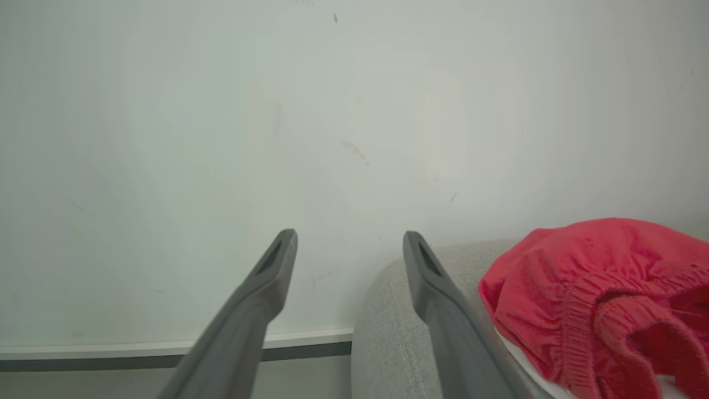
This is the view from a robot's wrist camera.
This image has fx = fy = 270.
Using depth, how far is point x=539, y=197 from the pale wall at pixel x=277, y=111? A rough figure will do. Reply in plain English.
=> As the crow flies, point x=539, y=197 to the pale wall at pixel x=277, y=111 is 434 millimeters.
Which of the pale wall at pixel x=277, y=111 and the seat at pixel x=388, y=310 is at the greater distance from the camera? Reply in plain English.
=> Comparing the pale wall at pixel x=277, y=111 with the seat at pixel x=388, y=310, the object at greater depth is the pale wall.
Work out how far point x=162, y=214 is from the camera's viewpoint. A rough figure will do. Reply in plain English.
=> From the viewpoint of this photo, point x=162, y=214 is 406 millimeters away.
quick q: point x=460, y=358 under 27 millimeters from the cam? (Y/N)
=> N
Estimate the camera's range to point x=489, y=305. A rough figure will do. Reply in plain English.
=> Measured from the camera, point x=489, y=305 is 209 millimeters away.
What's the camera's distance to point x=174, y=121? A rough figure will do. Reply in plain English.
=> Looking through the camera, point x=174, y=121 is about 351 millimeters away.
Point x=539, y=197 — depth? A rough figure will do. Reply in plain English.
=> Relative to the camera, point x=539, y=197 sits at a depth of 448 millimeters.
